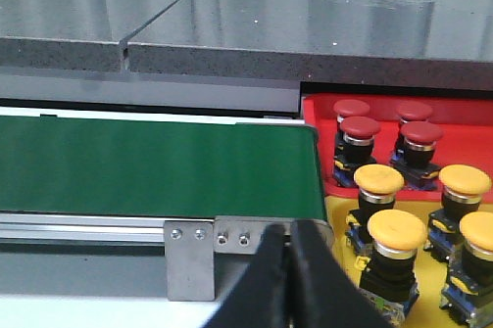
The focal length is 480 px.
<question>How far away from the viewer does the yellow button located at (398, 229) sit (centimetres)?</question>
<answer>31.2</answer>
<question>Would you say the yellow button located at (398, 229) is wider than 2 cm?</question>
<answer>yep</answer>
